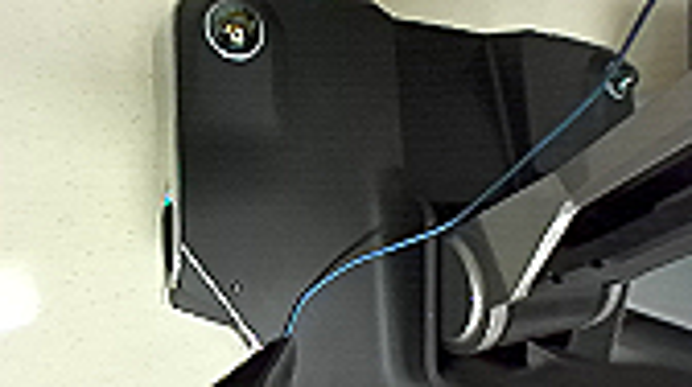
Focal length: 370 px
1. Along the viewing direction, how far away is the point at (381, 47) (cm)?
Around 40 cm
2. How far off is the point at (331, 335) from whoever took this picture (cm)?
Around 35 cm
3. Let me know the depth of the point at (47, 84). Answer in cm.
Around 53 cm
4. Determine whether the point at (516, 302) or the point at (137, 34) is closer to the camera.
The point at (516, 302)
5. distance from camera to the point at (253, 30) (cm)?
Around 34 cm
6. Work out how far the point at (195, 72) is from the camera's viewpoint. Answer in cm.
Around 34 cm
7. If you stretched a string from the point at (137, 34) straight to the point at (516, 302), how long would it be (cm)?
Around 63 cm
